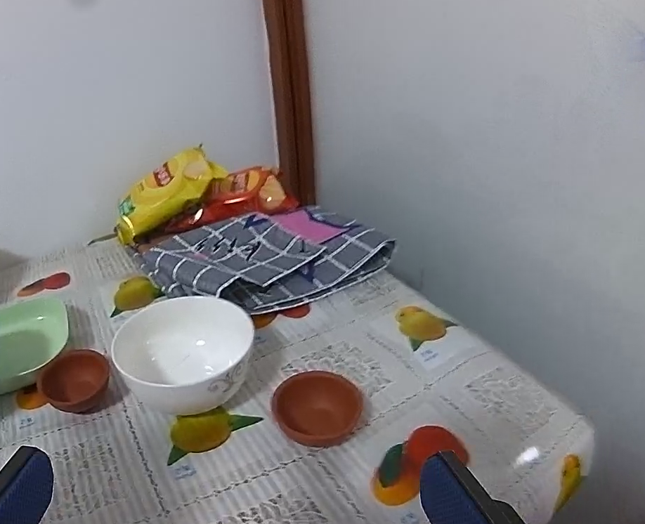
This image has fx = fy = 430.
Which has the lower depth value, the spot at pixel (564,492) or the spot at pixel (409,53)? Answer: The spot at pixel (564,492).
The spot at pixel (601,447) or the spot at pixel (31,135): which one is farther away from the camera? Answer: The spot at pixel (31,135).
need distance the spot at pixel (601,447) to the spot at pixel (284,232)
Give it in centimetres. Answer: 50.8cm.
Depth check: which is nearer the camera, the spot at pixel (122,230) or the spot at pixel (569,324)? Answer: The spot at pixel (569,324).
